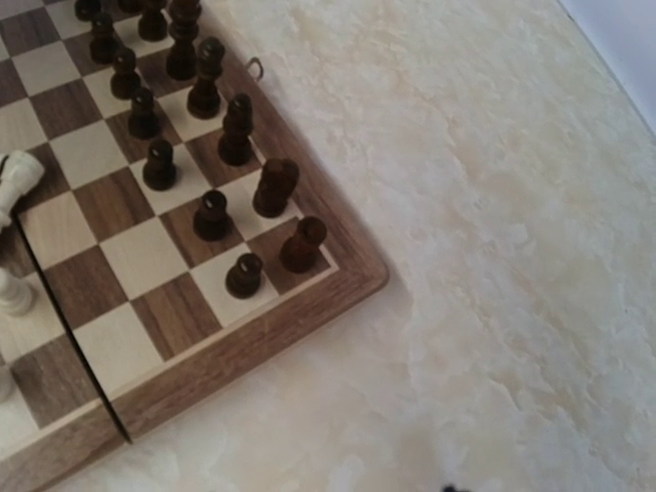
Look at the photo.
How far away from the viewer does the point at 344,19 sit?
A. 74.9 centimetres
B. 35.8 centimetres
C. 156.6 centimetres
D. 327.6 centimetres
B
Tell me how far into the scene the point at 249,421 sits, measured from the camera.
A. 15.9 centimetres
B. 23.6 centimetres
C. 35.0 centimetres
B
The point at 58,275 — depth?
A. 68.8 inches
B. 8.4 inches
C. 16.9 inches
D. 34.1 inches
B
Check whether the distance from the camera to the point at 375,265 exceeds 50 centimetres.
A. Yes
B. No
B
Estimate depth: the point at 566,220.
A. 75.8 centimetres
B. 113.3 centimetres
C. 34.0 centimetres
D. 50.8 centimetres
C
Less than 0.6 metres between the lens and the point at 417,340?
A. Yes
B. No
A
